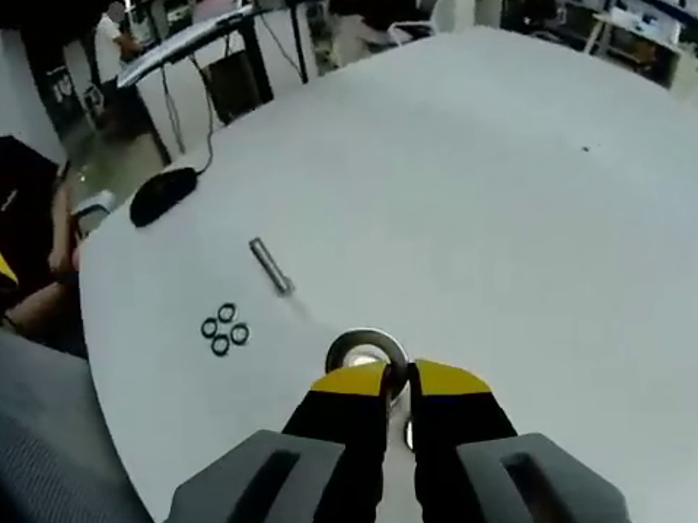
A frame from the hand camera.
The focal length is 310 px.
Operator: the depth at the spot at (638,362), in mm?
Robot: I'd estimate 143 mm.
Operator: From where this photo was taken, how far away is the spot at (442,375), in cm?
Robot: About 9.3 cm from the camera.
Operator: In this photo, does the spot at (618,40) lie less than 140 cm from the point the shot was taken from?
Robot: no
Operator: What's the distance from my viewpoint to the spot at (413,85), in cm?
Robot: Somewhere near 44.3 cm.
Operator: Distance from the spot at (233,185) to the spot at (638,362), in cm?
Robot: It's about 44.4 cm.
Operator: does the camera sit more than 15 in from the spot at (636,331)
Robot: no
